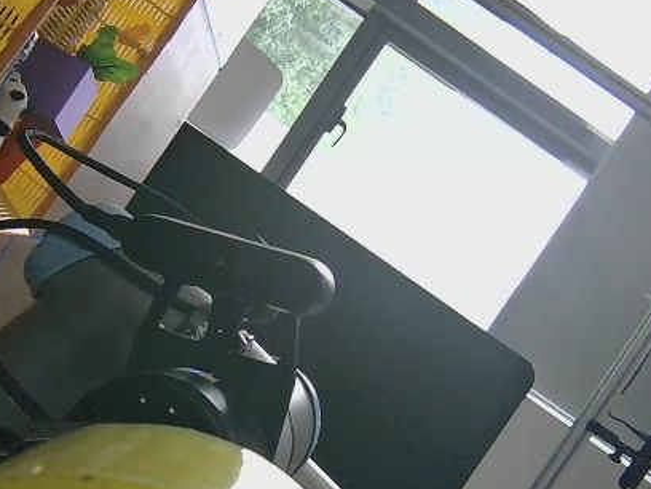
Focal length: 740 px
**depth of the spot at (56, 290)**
17.5 in

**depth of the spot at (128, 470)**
4.4 in

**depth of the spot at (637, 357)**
51.7 in

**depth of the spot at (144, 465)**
4.6 in

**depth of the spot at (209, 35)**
45.9 in

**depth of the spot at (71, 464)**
4.4 in

